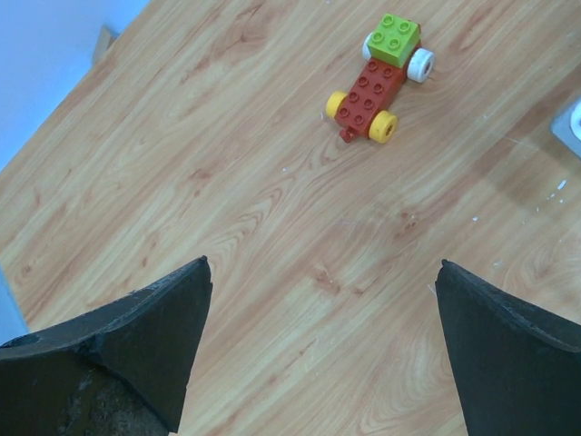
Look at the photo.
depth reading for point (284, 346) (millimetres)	361
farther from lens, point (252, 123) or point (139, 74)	point (139, 74)
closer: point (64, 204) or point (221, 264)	point (221, 264)
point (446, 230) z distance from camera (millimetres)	320
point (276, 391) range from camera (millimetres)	357
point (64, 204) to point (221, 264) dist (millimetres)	243
